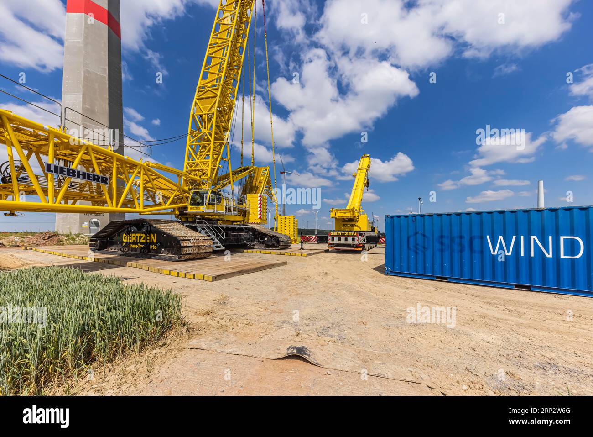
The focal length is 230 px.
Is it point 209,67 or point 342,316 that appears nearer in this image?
point 342,316

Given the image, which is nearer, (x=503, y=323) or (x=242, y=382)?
(x=242, y=382)

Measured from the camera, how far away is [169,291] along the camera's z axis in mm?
4113

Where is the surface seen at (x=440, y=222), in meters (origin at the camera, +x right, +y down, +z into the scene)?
(5.44, 0.15, 8.59)

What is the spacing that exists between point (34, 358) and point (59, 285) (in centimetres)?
299

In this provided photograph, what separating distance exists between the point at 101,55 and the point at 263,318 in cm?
3451

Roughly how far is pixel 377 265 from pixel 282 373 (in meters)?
9.99

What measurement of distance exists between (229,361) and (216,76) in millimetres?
19527

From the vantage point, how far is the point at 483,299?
6090 millimetres

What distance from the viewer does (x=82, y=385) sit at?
2334 mm

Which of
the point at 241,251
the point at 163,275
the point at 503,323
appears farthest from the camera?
the point at 241,251

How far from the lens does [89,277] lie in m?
5.29

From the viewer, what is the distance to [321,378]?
8.43 ft

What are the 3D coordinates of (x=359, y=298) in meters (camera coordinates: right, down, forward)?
(1.65, 2.10, 5.96)

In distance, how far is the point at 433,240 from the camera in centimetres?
865

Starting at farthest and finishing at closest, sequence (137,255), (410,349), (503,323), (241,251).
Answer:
(241,251) > (137,255) > (503,323) > (410,349)

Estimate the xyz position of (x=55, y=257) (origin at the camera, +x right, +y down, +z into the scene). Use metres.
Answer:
(-13.61, 2.22, 12.88)

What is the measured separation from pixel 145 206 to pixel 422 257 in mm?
12818

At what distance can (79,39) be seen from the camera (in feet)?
78.3

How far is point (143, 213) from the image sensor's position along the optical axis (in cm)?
1073

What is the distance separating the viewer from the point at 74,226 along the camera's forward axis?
2425 centimetres

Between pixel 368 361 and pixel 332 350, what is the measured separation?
50 centimetres
